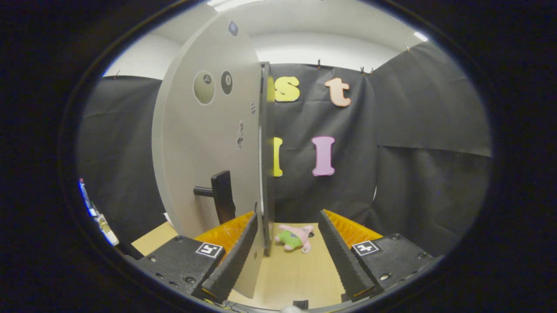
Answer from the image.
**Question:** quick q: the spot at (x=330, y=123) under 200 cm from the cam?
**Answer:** Yes.

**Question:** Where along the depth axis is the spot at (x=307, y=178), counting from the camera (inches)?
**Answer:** Depth: 38.5 in.

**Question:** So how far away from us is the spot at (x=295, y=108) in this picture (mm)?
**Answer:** Looks like 910 mm.

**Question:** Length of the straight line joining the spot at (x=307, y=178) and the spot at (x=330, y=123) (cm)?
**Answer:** Straight line: 46.3 cm.

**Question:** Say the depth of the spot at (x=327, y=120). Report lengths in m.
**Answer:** It's 0.904 m away.

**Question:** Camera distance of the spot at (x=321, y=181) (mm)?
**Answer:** The spot at (x=321, y=181) sits about 977 mm away.

